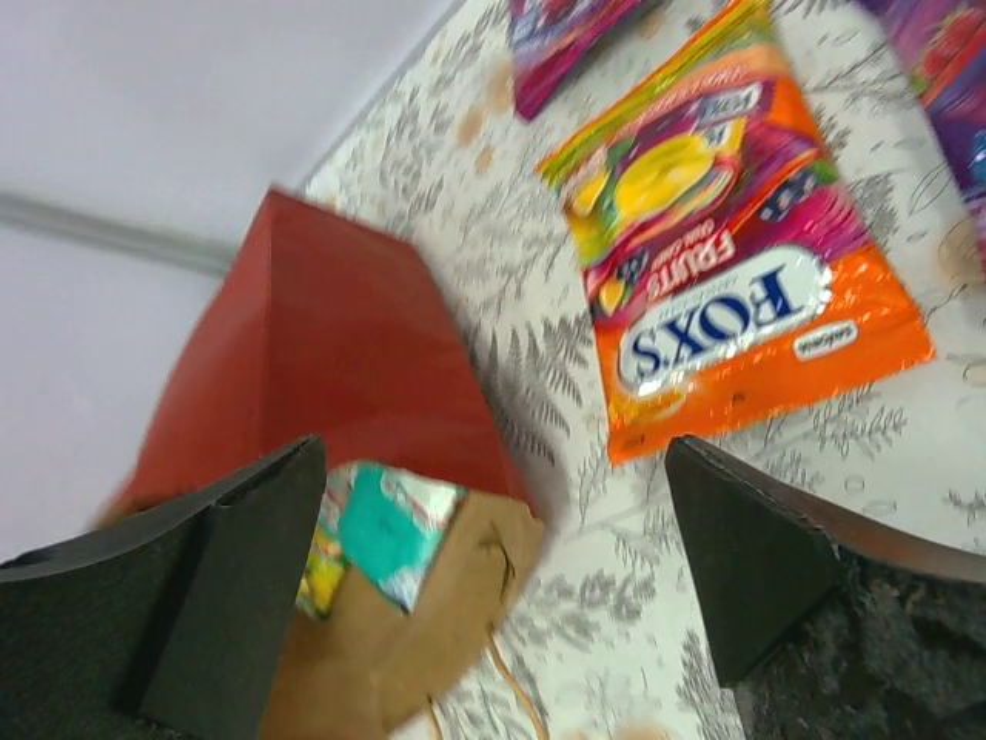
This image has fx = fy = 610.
<question>Judging by the camera image, is 'the gripper is not to the left of the orange candy pouch located at 747,301' true or false?</question>
<answer>false</answer>
<question>To bring the purple pouch located at 935,37 horizontally closer to the orange candy pouch located at 747,301, is moving it leftward in the image the wrong way?</question>
<answer>no</answer>
<question>If the purple pouch located at 935,37 is the target, which direction of camera turn would correct the aim, right or left?</question>
<answer>right</answer>
